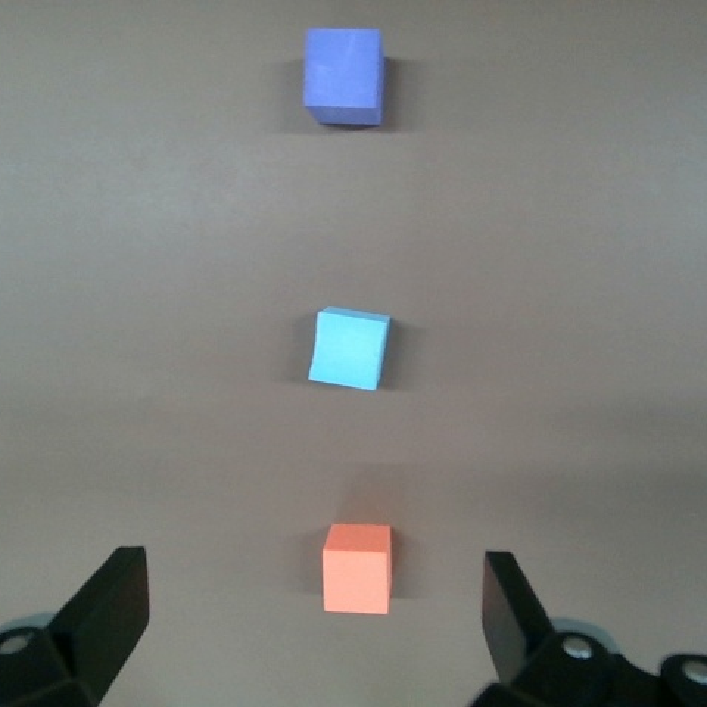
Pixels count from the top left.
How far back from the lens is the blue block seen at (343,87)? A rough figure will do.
47 cm
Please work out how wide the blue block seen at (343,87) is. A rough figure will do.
6 cm
